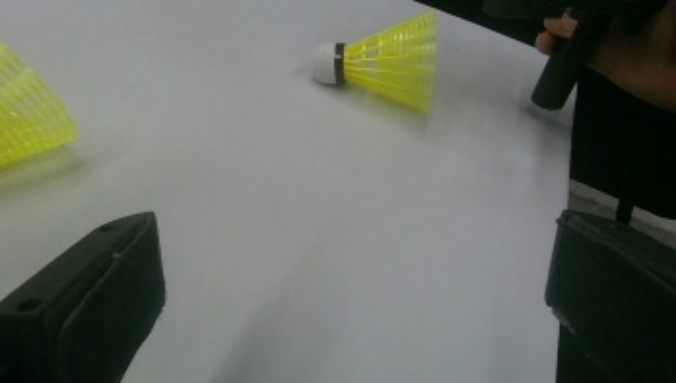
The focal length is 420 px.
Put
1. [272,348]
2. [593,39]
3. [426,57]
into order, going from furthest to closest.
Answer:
[593,39] → [426,57] → [272,348]

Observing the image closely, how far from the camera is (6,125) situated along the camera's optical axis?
0.505 feet

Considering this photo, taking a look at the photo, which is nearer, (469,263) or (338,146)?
(469,263)

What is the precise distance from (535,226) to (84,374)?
0.234 metres

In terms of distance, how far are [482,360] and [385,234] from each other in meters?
0.069

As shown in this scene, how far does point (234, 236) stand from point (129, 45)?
0.564ft

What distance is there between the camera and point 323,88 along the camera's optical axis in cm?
29.1

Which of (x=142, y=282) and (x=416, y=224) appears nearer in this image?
(x=142, y=282)

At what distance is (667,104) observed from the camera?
0.298m

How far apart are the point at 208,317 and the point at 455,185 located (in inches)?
6.26

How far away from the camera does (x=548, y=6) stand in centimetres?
21.6

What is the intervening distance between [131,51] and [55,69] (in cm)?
4.8

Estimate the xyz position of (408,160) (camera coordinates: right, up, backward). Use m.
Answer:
(0.042, 0.018, -0.255)

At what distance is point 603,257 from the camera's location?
0.250 feet

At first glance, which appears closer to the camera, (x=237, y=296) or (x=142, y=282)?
(x=142, y=282)

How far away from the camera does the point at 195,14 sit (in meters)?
0.324

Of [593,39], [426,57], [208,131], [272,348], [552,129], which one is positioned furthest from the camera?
[552,129]

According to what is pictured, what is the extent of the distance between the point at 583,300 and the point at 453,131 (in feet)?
0.734

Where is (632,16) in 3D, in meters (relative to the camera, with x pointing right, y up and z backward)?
(0.140, 0.083, -0.211)

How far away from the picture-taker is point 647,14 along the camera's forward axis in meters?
0.209

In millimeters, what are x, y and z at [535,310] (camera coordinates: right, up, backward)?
(90, -55, -198)

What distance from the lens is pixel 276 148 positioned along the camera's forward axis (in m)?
0.233

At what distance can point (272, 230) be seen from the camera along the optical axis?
0.190 metres
